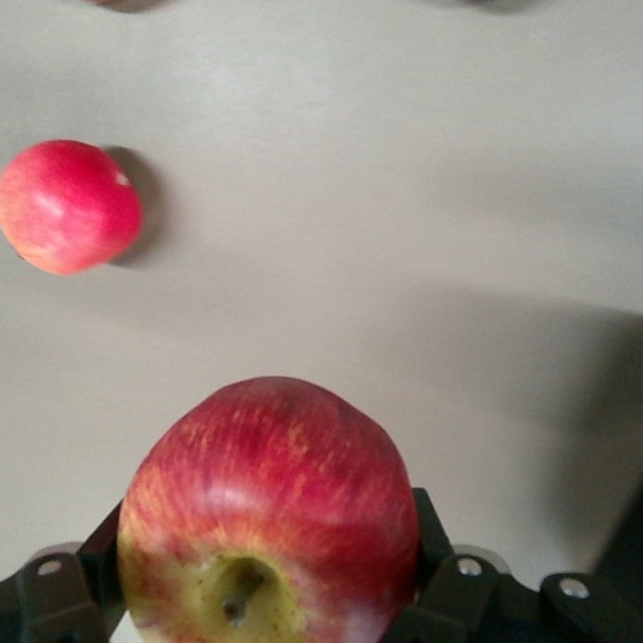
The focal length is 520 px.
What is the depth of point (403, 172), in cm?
30.2
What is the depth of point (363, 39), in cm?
28.2
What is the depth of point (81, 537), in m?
0.471
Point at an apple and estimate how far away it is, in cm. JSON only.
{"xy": [268, 528], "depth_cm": 10.3}
